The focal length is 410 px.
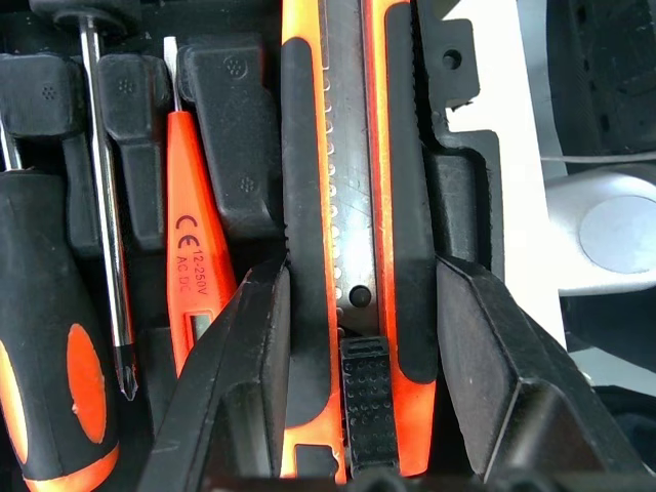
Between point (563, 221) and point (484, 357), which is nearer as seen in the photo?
point (484, 357)

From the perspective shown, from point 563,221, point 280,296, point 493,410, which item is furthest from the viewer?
point 563,221

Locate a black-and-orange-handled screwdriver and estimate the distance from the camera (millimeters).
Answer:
(51, 339), 95 millimeters

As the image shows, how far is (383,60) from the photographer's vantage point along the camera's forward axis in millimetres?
96

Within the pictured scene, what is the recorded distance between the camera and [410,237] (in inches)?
3.77

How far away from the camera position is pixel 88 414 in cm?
9.8

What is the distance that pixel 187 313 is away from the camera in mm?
98

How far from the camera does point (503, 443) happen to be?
0.064m

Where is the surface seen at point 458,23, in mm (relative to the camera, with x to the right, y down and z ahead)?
(31, -53, 96)

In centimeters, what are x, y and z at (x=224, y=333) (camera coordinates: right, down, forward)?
(-1.8, 1.5, 7.2)

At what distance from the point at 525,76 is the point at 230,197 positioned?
0.303 ft

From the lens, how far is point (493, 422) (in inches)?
2.60

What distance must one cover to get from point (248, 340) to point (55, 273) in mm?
60

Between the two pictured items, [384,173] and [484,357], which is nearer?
[484,357]

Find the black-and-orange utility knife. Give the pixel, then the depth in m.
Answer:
(349,205), 0.100 m

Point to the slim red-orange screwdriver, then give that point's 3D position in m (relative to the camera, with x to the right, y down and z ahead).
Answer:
(196,247), at (-0.032, 0.000, 0.098)

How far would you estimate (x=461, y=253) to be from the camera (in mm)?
98

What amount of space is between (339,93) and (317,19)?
0.059 ft

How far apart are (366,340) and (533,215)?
0.060 metres

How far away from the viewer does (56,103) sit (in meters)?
0.095
